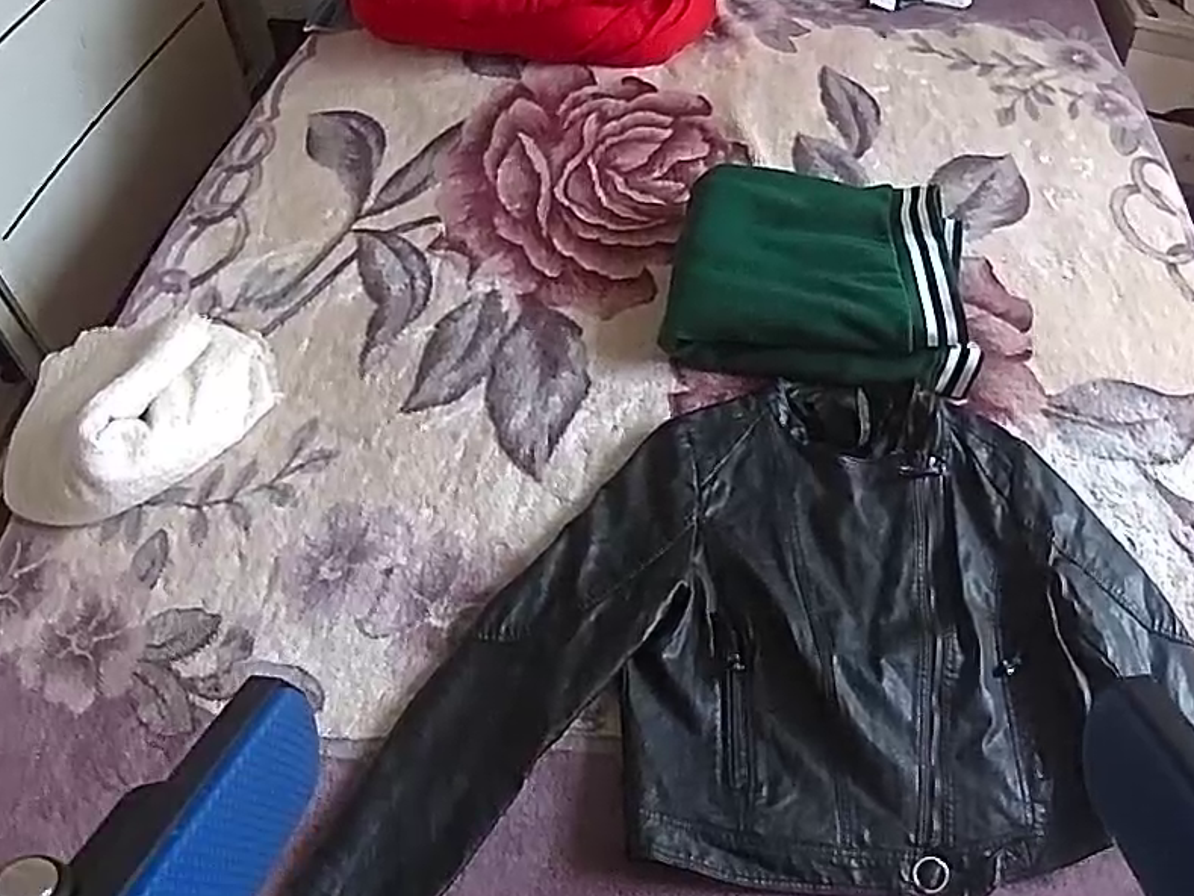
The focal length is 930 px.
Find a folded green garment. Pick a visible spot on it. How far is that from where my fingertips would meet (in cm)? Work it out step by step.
Where the fingertips would meet: at (683, 640), depth ≈ 13.1 cm
Folded green garment: at (808, 280), depth ≈ 82.4 cm
Forward = object depth − fingertip depth = 82.4 − 13.1 = 69.3 cm
Right of the fingertips ≈ 11.1 cm
Down from the fingertips ≈ -14.0 cm
Distance = √(forward² + right² + down²) = √(69.3² + 11.1² + (-14.0)²) = 71.6 cm
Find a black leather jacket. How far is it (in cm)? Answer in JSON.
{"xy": [845, 650], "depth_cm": 64.8}
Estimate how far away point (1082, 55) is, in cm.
123.1
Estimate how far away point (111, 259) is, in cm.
148.6
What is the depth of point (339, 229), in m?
0.991
